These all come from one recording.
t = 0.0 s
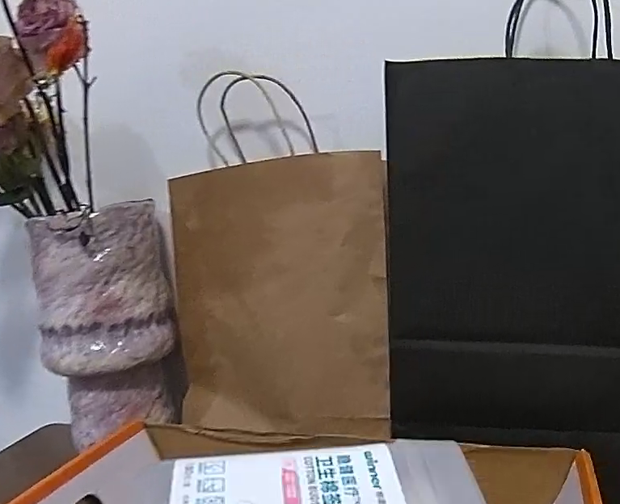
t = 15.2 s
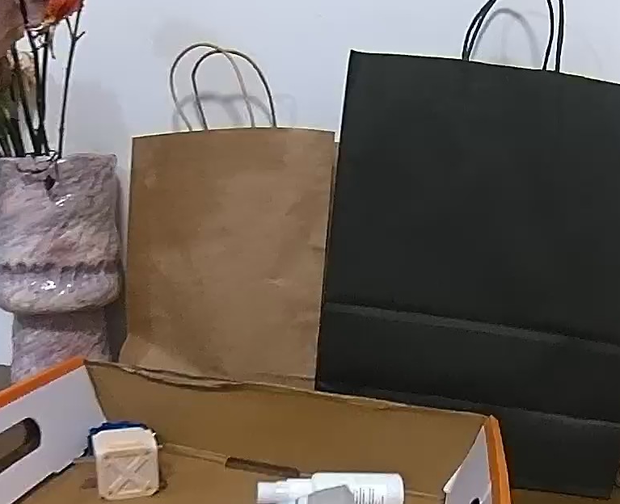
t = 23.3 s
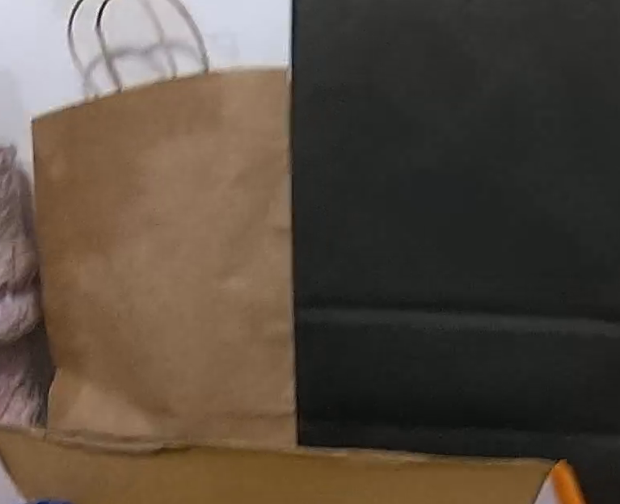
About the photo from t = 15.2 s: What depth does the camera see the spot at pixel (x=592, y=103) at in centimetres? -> The camera is separated from the spot at pixel (x=592, y=103) by 40.8 cm.
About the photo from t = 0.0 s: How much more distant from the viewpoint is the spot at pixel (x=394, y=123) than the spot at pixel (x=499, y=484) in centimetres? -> Along the optical axis, the spot at pixel (x=394, y=123) lies beyond the spot at pixel (x=499, y=484) by 5.7 cm.
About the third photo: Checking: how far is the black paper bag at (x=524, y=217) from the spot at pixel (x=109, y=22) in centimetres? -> A straight line from the black paper bag at (x=524, y=217) to the spot at pixel (x=109, y=22) would be 34.2 cm long.
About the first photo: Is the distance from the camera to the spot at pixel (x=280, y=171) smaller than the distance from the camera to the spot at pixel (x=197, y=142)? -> Yes
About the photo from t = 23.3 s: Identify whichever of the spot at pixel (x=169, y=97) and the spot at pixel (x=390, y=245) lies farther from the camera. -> Of the spot at pixel (x=169, y=97) and the spot at pixel (x=390, y=245), the one farther from the camera is the spot at pixel (x=169, y=97).
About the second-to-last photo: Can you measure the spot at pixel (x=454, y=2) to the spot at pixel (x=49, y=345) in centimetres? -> From the spot at pixel (x=454, y=2) to the spot at pixel (x=49, y=345) it is 50.4 cm.
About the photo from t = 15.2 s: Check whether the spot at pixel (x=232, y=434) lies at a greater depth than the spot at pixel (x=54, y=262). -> No
